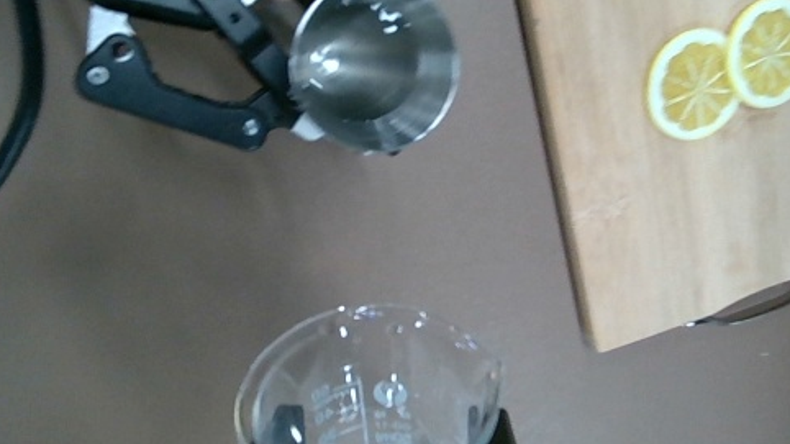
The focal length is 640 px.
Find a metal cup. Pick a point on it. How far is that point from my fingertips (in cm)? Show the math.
Where the fingertips would meet: at (390, 442), depth ≈ 16.4 cm
Metal cup: at (374, 67), depth ≈ 18.7 cm
Ahead = object depth − fingertip depth = 18.7 − 16.4 = 2.3 cm
Right of the fingertips ≈ -0.6 cm
Down from the fingertips ≈ -10.2 cm
Straight-line distance = √(ahead² + right² + down²) = √(2.3² + (-0.6)² + (-10.2)²) = 10.5 cm
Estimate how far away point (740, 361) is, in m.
0.43
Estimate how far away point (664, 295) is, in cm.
38.2
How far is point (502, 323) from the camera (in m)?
0.39
